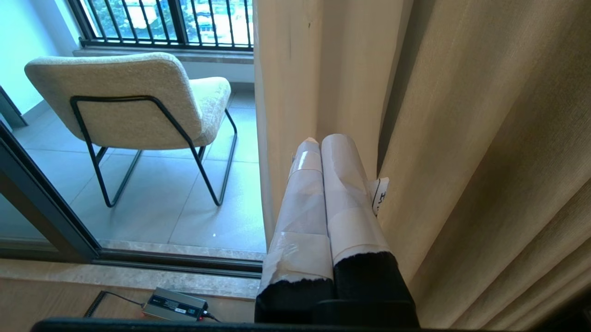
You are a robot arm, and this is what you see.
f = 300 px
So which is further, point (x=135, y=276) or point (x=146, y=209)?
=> point (x=146, y=209)
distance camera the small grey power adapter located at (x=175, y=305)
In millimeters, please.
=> about 1120 millimeters
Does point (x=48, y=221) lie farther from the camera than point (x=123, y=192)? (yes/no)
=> no
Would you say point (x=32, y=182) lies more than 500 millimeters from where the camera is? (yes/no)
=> yes
